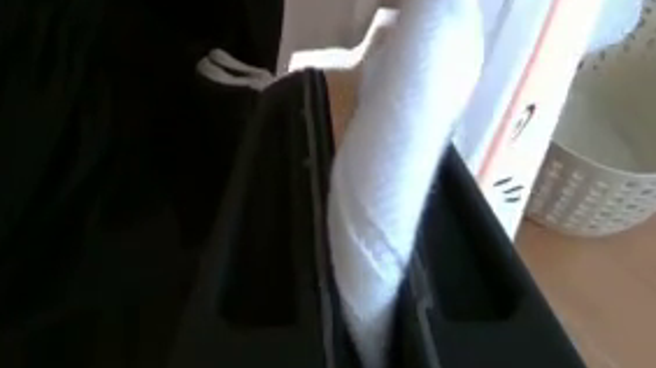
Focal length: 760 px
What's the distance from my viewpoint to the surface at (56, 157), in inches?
12.4 inches
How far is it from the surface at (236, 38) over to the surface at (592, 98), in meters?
1.062 meters
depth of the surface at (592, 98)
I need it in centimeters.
142.2 centimeters
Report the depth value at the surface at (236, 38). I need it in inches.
20.1 inches
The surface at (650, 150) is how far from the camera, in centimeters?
134.2 centimeters
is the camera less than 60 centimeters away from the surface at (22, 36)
Yes
